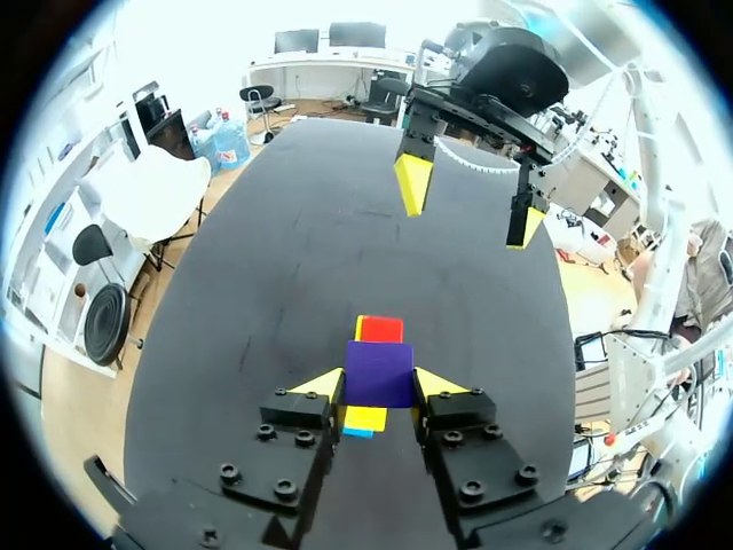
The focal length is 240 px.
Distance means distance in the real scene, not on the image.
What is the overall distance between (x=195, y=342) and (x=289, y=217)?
0.245 meters

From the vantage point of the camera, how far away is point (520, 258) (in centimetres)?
38.9

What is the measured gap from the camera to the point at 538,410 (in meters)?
0.251

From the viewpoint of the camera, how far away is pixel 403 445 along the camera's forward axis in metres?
0.226

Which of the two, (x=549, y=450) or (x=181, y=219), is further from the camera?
(x=181, y=219)

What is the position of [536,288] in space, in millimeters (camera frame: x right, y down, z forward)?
(279, 14, 359)

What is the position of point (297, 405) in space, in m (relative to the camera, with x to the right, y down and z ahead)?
(-0.027, 0.042, 0.071)

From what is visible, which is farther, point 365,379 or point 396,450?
point 396,450

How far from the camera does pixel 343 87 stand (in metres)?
2.265

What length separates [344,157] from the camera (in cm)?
47.3

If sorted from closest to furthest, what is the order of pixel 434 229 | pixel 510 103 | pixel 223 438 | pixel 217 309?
pixel 510 103
pixel 223 438
pixel 217 309
pixel 434 229

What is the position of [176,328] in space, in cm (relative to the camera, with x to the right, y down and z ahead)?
(-28.7, 6.9, 25.1)

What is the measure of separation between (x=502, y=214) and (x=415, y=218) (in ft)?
0.663

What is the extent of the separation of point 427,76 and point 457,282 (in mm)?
2390

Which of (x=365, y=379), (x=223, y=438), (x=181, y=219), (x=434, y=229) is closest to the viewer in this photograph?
(x=365, y=379)

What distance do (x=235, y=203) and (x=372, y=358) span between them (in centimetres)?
41.5

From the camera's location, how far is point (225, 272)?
306 mm

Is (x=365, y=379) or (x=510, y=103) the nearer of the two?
(x=365, y=379)

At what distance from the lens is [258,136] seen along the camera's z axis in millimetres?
1892

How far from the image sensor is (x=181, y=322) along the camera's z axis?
256 millimetres

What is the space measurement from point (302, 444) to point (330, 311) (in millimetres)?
246

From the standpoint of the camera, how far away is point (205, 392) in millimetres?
220

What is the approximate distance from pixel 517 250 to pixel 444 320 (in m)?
0.221
